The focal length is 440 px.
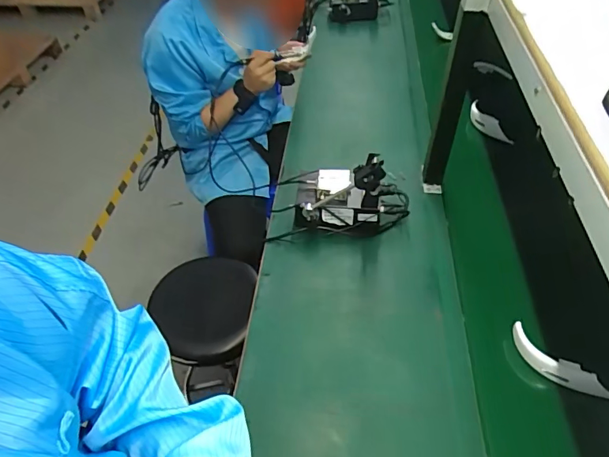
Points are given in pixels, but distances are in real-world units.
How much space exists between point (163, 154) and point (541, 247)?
120.3 centimetres

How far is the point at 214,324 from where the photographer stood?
1076mm

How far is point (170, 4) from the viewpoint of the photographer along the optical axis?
3.972ft

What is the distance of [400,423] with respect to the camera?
2.255 feet

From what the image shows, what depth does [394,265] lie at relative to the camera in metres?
0.908

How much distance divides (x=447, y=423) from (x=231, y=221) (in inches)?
35.45

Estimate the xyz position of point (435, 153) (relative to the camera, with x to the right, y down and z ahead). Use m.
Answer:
(0.317, -0.182, 1.074)

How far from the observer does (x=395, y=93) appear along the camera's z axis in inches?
57.67

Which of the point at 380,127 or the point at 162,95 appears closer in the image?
the point at 162,95

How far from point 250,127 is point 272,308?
745 mm

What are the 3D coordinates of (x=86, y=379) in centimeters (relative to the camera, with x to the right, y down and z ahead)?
(-17.8, 12.3, 36.2)

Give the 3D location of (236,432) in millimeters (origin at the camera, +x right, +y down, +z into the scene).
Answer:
(-55, 165, 359)

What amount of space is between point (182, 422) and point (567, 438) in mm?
688

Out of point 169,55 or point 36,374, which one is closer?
point 36,374

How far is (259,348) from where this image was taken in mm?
784

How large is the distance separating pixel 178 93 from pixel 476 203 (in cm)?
85.1

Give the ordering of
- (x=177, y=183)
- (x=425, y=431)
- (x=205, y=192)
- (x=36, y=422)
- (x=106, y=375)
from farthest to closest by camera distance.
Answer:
(x=177, y=183)
(x=205, y=192)
(x=425, y=431)
(x=106, y=375)
(x=36, y=422)

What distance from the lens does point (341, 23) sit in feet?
5.771

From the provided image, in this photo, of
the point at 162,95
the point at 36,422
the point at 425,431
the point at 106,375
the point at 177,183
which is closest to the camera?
the point at 36,422

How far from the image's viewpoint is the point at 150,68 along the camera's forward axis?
1173 mm

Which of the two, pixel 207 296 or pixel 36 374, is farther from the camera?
pixel 207 296

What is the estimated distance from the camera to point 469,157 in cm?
125.8

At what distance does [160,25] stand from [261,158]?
0.476 metres
